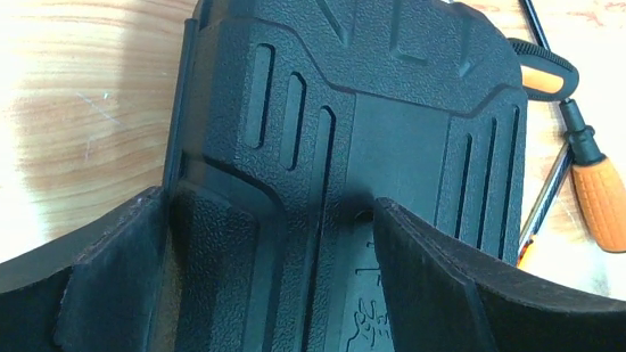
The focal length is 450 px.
Query: Is the fat orange-handled screwdriver located at (600, 188) less than 480mm from where the fingers end? True or false?
Result: True.
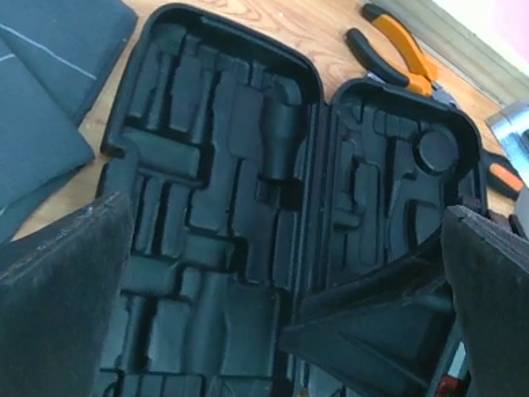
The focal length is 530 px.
Query: Is the pliers located at (419, 79) less than 470mm from where the fingers end? True or false?
Result: True.
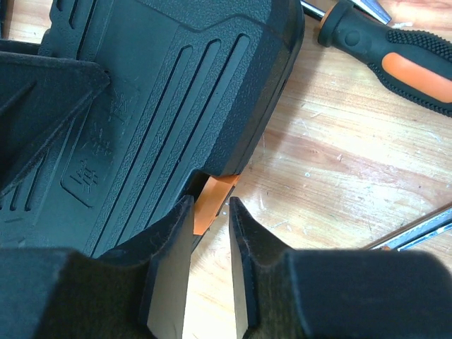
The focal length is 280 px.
Query: Is the screwdriver located at (410, 61) less than 200mm from where the fingers end? True or false?
Result: True.
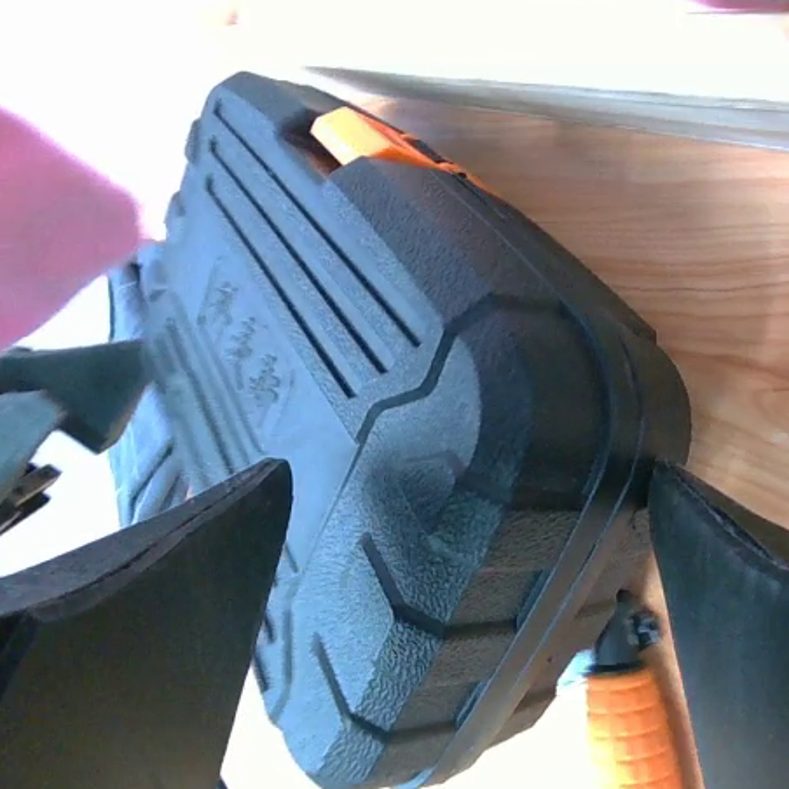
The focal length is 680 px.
Query: Is the orange handle located at (627, 720) less than 60mm from where the fingers end? True or false?
Result: False.
